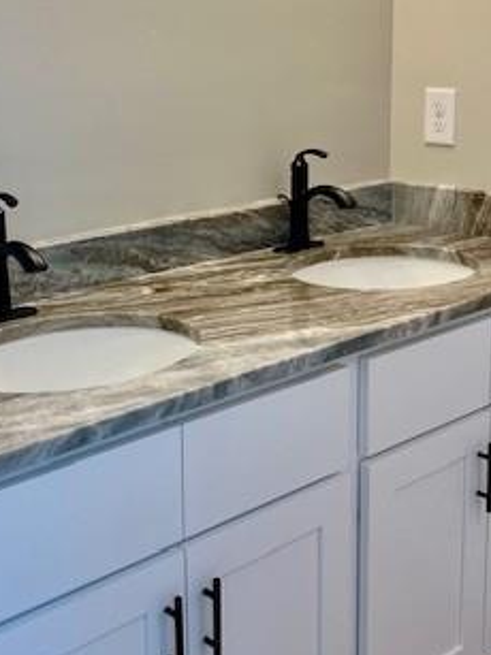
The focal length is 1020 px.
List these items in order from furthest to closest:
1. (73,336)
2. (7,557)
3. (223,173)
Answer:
1. (223,173)
2. (73,336)
3. (7,557)

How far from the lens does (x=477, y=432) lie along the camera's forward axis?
1826 millimetres

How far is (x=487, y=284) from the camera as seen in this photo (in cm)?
180

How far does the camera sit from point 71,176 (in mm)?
1738

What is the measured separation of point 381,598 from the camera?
1.71 meters

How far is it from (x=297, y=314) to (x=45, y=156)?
1.65 ft

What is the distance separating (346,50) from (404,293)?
680 millimetres

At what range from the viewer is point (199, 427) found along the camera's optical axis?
4.43 ft

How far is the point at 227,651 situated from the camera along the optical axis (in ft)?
4.82

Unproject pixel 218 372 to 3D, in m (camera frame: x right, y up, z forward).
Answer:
(-0.04, -0.06, 1.37)

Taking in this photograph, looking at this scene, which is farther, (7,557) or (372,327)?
(372,327)

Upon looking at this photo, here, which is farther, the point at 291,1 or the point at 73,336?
the point at 291,1

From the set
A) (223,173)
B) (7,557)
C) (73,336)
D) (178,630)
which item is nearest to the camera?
(7,557)

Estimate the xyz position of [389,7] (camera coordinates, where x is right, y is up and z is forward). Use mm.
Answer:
(324, 715, 2226)

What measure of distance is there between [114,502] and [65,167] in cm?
68

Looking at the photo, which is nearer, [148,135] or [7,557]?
[7,557]

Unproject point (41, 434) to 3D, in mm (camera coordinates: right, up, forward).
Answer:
(-231, -119, 1164)

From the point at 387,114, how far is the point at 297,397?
3.38 ft

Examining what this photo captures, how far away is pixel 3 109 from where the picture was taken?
5.32ft

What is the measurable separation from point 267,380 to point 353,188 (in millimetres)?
939

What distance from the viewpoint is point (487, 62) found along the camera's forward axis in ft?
6.91

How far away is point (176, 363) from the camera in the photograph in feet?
4.62

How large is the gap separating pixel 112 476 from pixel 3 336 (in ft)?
1.33
